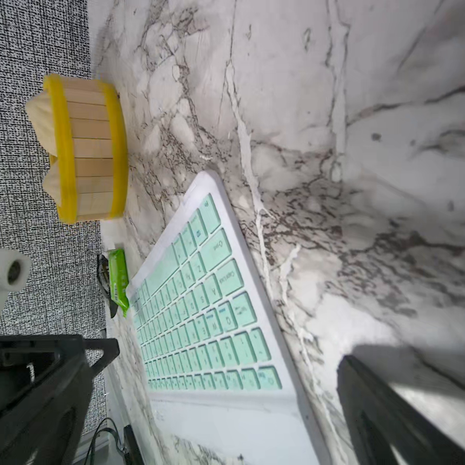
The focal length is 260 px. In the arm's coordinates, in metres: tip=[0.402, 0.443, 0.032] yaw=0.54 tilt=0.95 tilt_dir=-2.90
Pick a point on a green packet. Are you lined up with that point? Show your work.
Green packet: at (117, 265)
Where the gripper would land if lowered straight down: (270, 347)
Gap right in the picture ≈ -0.247 m
Gap up in the picture ≈ -0.041 m (measured parallel to the ground, though from here the point appears above the landing spot)
Picture right, in the arm's axes = (cos(yaw), sin(yaw)) = (cos(0.54), sin(0.54)) = (0.858, 0.514)
Picture up, in the arm's axes = (-sin(yaw), cos(yaw)) = (-0.514, 0.858)
Move = gap right · picture right + gap up · picture up = -0.247 · (0.858, 0.514) + (-0.041) · (-0.514, 0.858) = (-0.191, -0.162) m
Goal = tip + move = (0.402, 0.443) + (-0.191, -0.162) = (0.211, 0.281) m
Distance to move = √((-0.191)² + (-0.162)²) = 0.250 m
Lined up (within 0.02 m)? 0.250 ≥ 0.02, so no
